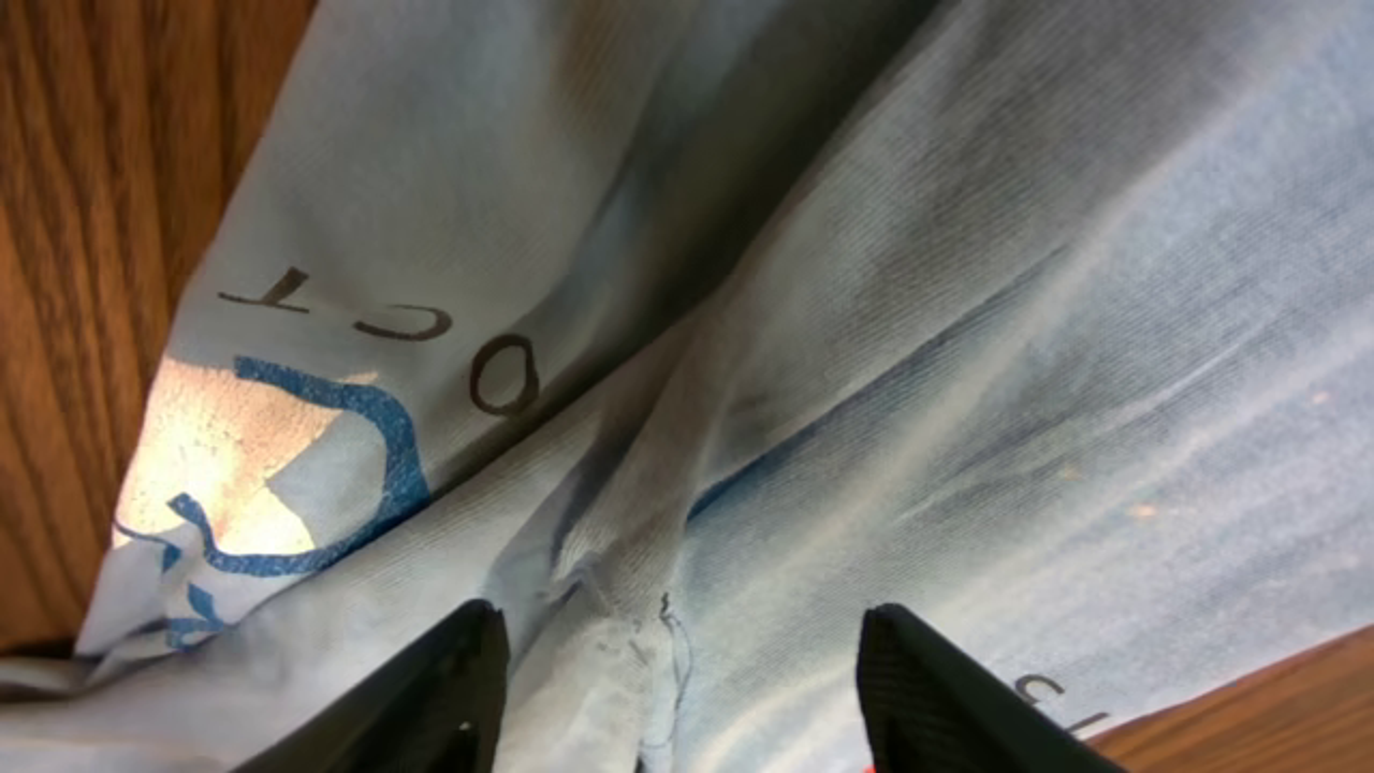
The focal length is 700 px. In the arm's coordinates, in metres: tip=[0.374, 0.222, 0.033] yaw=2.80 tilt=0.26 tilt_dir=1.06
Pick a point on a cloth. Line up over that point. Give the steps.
Cloth: at (741, 318)
Going straight down, the gripper lands at: (688, 493)
Offset right in the image ≈ 0.008 m
Offset up in the image ≈ 0.032 m
Image right, in the arm's axes = (cos(yaw), sin(yaw)) = (cos(2.80), sin(2.80)) = (-0.942, 0.335)
Image up, in the arm's axes = (-sin(yaw), cos(yaw)) = (-0.335, -0.942)
Move = offset right * image right + offset up * image up = 0.008 * (-0.942, 0.335) + 0.032 * (-0.335, -0.942) = (-0.018, -0.027) m
Target = tip + move = (0.374, 0.222) + (-0.018, -0.027) = (0.356, 0.195) m
Length of the move = sqrt((-0.018)^2 + (-0.027)^2) = 0.032 m
Lined up to begin with (within 0.02 m)? 0.032 >= 0.02, so no
